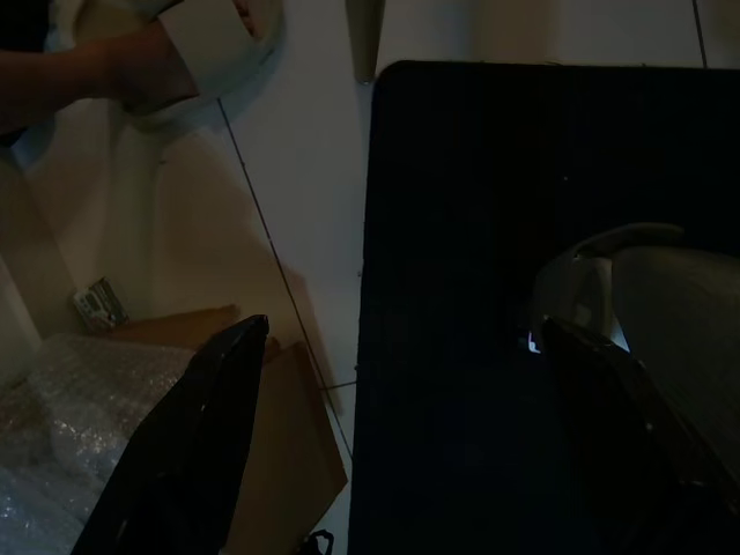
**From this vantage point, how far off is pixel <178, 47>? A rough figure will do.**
57cm

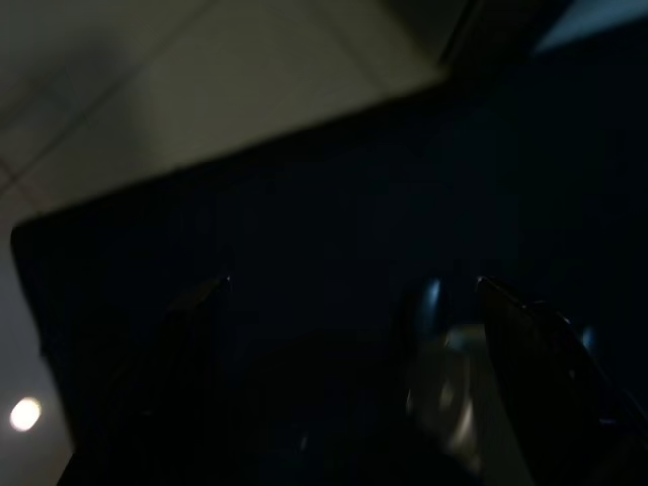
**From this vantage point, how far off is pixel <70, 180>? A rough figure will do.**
77cm

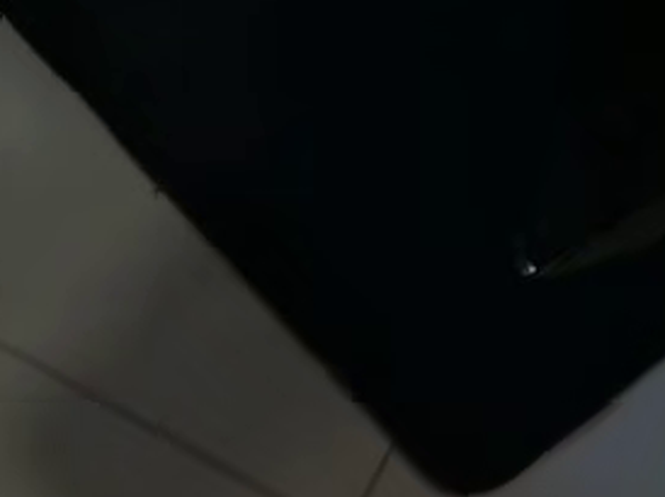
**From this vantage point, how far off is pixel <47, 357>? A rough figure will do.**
85cm

